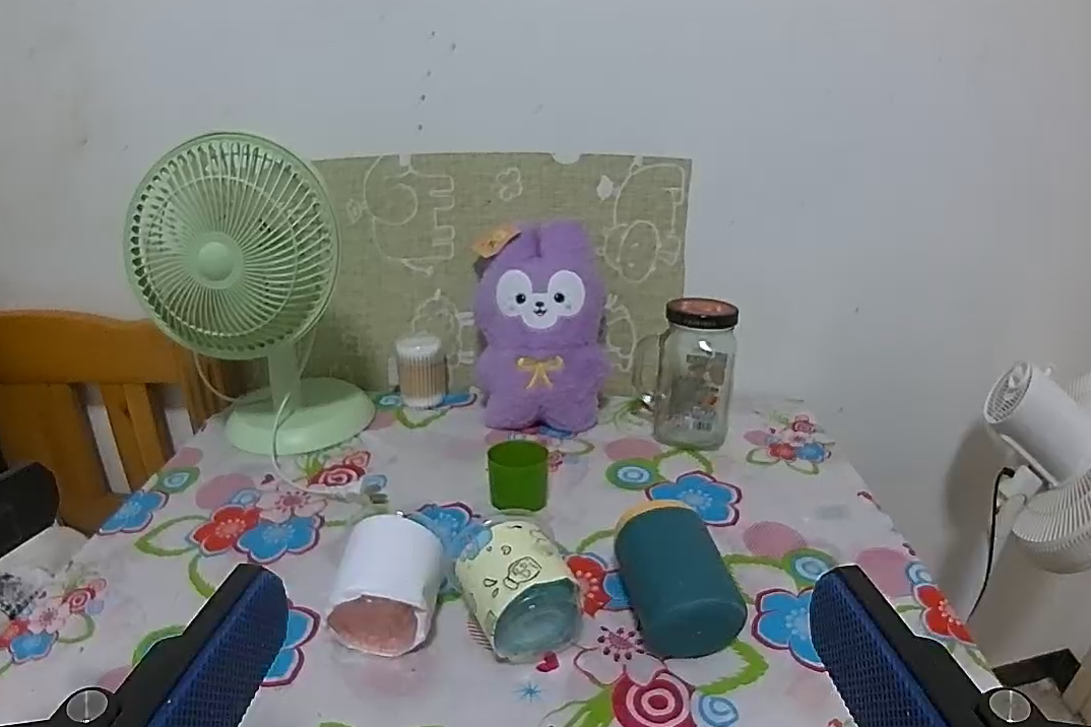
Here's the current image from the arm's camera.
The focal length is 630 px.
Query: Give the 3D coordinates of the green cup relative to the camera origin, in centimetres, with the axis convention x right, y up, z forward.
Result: -2.8, -6.3, 53.9
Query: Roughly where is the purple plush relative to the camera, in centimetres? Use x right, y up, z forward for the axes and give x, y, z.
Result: -1.0, 9.9, 63.9
